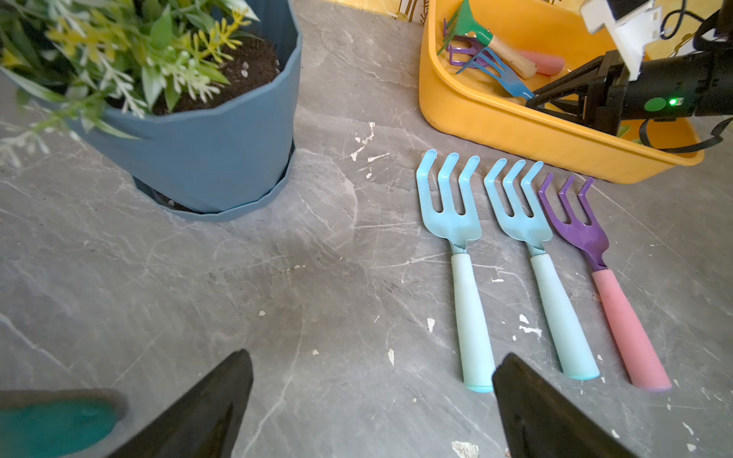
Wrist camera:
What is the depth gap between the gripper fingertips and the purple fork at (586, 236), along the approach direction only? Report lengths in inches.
7.6 in
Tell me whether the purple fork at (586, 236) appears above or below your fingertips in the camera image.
above
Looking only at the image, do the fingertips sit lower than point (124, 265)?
yes
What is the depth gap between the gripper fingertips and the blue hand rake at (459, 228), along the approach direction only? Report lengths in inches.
6.7 in
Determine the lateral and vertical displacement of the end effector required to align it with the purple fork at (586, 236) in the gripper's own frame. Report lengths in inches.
9.9 in to the right; 2.3 in down
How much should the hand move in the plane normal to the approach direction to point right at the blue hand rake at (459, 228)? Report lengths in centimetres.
9.3 cm to the right; 3.6 cm down
